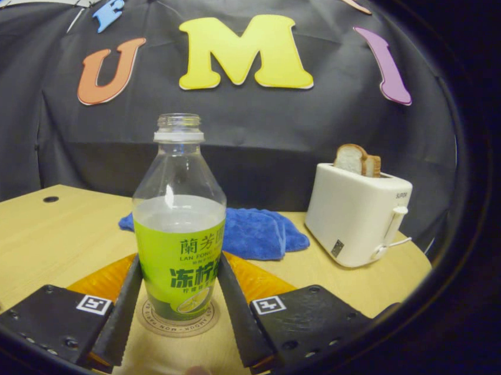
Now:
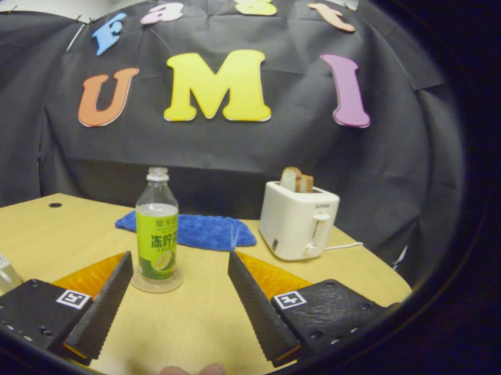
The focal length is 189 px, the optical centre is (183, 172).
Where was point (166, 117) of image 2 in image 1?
[182, 85]
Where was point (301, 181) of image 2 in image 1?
[367, 162]
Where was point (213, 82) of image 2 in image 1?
[238, 44]
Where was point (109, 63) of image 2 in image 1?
[112, 38]
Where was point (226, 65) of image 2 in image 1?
[252, 28]
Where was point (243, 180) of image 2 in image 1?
[284, 162]
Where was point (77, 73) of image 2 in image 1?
[76, 53]
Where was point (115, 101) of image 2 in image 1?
[119, 74]
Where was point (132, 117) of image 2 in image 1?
[139, 90]
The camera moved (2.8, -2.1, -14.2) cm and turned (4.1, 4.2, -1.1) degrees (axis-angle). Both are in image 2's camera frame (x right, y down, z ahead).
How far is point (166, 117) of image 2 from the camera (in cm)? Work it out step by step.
In image 1: (182, 85)
Lens distortion: too large to triangulate
Estimated depth ≈ 63.6 cm
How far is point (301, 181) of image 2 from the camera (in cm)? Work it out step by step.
In image 1: (367, 162)
Lens distortion: too large to triangulate
Estimated depth ≈ 36.9 cm
